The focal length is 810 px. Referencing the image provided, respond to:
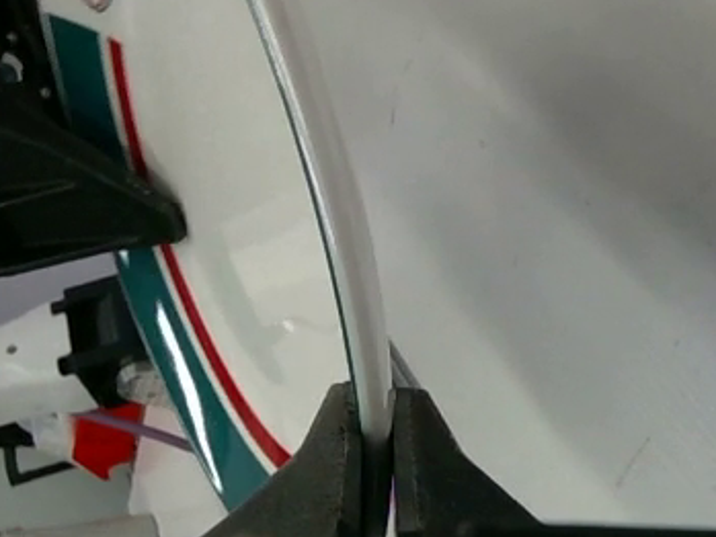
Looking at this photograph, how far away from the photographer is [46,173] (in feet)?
0.81

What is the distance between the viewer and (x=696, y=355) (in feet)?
0.99

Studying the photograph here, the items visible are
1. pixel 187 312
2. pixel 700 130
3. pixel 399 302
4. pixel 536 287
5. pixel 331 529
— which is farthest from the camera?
pixel 399 302

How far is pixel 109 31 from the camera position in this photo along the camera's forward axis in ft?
0.75

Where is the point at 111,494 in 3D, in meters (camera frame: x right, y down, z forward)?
(-0.635, 0.585, 2.095)

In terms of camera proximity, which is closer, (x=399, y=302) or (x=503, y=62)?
(x=503, y=62)

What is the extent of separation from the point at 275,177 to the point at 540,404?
0.23 metres

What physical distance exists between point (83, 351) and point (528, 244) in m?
0.29

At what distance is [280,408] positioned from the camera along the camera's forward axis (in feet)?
0.72

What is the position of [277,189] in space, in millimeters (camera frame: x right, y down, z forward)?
(-19, -18, 189)

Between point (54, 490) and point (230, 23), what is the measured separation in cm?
210.8

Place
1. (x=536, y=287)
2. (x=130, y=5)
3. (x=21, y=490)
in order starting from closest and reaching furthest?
(x=130, y=5)
(x=536, y=287)
(x=21, y=490)

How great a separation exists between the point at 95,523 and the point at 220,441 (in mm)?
818

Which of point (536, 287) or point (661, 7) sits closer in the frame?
point (661, 7)

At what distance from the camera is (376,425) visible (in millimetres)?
118

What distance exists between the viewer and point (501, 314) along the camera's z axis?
406 mm

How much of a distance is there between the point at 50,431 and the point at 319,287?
3.159 ft

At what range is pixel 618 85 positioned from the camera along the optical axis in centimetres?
33.6

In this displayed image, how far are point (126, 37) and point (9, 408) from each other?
361 mm

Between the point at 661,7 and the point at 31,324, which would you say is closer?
the point at 661,7

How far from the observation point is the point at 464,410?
0.44m

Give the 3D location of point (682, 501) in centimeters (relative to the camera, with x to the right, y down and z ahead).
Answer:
(12.6, 9.0, 30.7)

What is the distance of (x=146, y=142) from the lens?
0.795ft
